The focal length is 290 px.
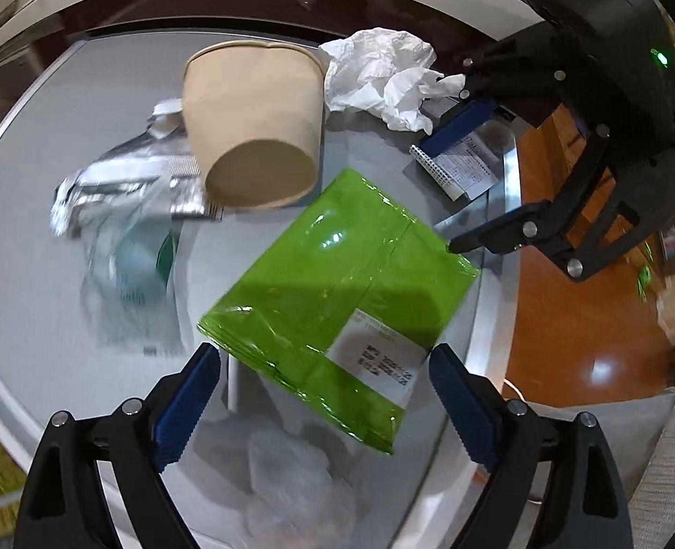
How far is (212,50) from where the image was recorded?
0.109m

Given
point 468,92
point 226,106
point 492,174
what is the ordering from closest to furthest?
point 226,106
point 468,92
point 492,174

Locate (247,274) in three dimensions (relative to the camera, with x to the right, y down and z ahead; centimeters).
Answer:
(-4.0, 0.0, 12.4)

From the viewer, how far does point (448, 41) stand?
0.145m

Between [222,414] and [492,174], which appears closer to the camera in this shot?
[222,414]

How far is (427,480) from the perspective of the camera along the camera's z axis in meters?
0.117

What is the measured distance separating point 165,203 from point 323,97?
3.87 inches

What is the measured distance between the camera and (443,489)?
113 millimetres

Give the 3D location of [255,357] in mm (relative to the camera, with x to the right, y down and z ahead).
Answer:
(-33, 34, 110)

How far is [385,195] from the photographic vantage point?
154mm

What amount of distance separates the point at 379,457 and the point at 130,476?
0.111m

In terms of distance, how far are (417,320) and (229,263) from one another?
95 millimetres

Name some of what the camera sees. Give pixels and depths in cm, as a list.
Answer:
- green pouch [340, 296]: 12.9 cm

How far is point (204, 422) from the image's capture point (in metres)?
0.108

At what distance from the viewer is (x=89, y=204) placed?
104mm

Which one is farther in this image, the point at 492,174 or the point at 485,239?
the point at 492,174

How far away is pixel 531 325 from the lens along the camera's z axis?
3.291 ft

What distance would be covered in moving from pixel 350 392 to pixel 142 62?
0.996ft
